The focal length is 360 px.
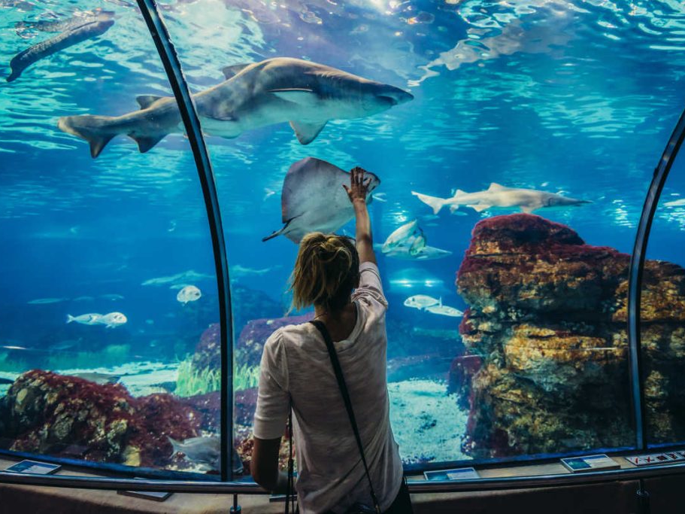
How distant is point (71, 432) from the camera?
377cm

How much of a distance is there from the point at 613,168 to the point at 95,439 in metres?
24.5

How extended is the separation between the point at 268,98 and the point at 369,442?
3107 mm

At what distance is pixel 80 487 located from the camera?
6.92ft

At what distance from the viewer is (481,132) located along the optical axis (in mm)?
15799

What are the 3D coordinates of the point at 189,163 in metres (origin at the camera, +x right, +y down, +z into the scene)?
(-9.26, -5.61, 21.25)

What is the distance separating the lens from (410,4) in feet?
25.1

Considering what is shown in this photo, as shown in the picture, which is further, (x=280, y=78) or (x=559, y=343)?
(x=559, y=343)

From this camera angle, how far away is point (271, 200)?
32.2m

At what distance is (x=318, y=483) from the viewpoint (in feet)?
4.79

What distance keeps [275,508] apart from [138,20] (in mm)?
10095

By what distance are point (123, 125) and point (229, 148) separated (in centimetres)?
1509

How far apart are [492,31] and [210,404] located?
1122cm

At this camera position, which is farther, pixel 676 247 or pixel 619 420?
pixel 676 247

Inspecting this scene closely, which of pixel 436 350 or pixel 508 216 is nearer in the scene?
pixel 508 216

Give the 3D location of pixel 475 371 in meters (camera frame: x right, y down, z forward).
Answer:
(2.00, 1.73, 5.54)

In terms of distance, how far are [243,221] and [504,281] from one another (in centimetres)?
4213

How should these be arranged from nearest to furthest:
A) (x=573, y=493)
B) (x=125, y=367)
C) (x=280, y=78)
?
(x=573, y=493)
(x=280, y=78)
(x=125, y=367)

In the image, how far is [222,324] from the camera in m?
2.93

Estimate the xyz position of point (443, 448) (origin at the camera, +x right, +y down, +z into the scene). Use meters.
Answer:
(1.34, 2.57, 4.89)

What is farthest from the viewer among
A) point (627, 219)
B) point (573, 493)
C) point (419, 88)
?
point (627, 219)

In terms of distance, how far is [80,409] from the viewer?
3919 mm

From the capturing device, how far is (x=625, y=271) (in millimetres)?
5027
